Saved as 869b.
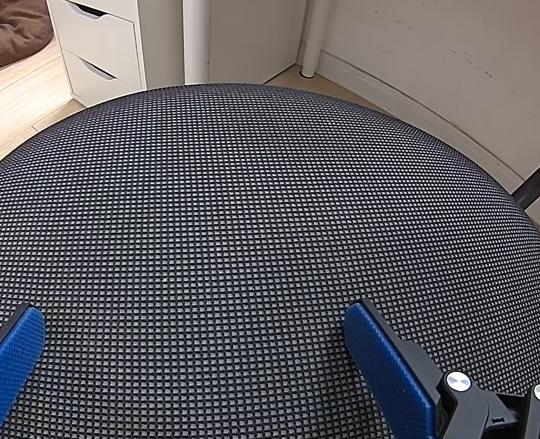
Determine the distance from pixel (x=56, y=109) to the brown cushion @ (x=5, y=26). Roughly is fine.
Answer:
Approx. 543 mm
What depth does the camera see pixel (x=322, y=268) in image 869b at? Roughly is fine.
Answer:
Approx. 122 mm
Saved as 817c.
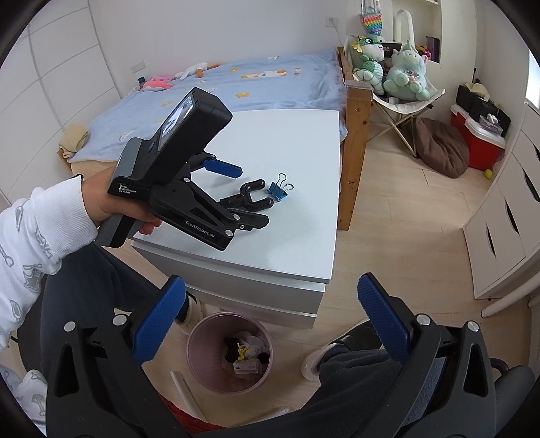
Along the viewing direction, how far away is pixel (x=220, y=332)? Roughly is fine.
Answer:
Approx. 512 mm
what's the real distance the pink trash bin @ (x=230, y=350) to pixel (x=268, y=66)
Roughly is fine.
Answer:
Approx. 1518 mm
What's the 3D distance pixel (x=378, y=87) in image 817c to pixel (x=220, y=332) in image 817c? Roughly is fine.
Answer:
Approx. 1282 mm
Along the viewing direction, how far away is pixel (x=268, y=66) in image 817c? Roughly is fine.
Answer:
Approx. 1102 mm
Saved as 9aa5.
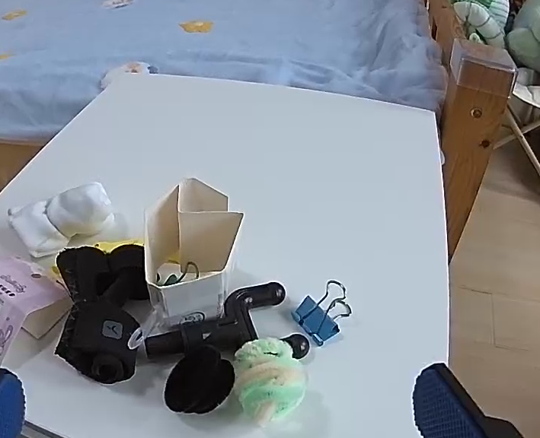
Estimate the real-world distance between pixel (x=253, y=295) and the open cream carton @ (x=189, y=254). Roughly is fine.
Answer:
Approx. 47 mm
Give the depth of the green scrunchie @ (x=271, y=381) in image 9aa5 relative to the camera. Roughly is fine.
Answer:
Approx. 191 mm
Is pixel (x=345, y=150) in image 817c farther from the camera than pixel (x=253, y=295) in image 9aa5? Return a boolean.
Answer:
True
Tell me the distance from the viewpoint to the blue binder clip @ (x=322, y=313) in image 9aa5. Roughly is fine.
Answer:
Approx. 249 mm
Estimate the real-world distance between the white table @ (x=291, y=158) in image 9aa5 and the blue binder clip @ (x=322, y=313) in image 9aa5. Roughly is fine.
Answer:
Approx. 162 mm
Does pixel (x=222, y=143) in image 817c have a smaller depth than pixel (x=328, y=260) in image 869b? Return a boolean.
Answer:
False
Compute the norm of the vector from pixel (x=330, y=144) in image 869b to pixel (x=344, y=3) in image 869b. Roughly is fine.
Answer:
Approx. 858 mm
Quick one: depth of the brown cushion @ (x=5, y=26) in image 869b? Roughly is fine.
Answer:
Approx. 873 mm
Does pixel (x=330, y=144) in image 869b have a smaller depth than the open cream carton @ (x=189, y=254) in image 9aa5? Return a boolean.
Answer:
True
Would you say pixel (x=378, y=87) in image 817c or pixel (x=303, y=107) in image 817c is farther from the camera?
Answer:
Pixel (x=378, y=87) in image 817c
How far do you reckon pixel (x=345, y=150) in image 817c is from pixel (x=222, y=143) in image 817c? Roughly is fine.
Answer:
Approx. 323 mm
